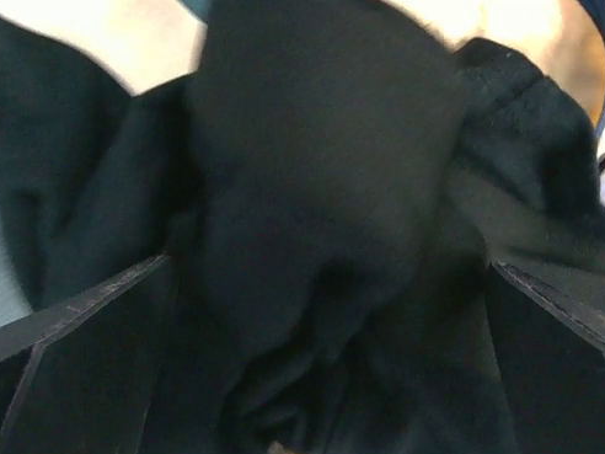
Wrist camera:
Prompt: I need to know which is nearer the camera, the point at x=180, y=313 or the point at x=68, y=329.
Response: point at x=68, y=329

Prompt: How far do you reckon the point at x=555, y=380 is from the point at x=531, y=33 (cm)? Just the number.
Response: 9.0

Prompt: Depth to the point at x=164, y=442, please. Answer in cm. Just the number.
Response: 13.7

Prompt: In terms of distance to the camera, which is greater: the point at x=531, y=33 or the point at x=555, y=380?
Response: point at x=531, y=33

Prompt: how far away is the point at x=117, y=404 from the camera in this shot
Answer in cm. Just the number.
Response: 11.5

Prompt: At what distance from the camera does the point at x=266, y=6 appear (cm)? Just the number.
Response: 12.2

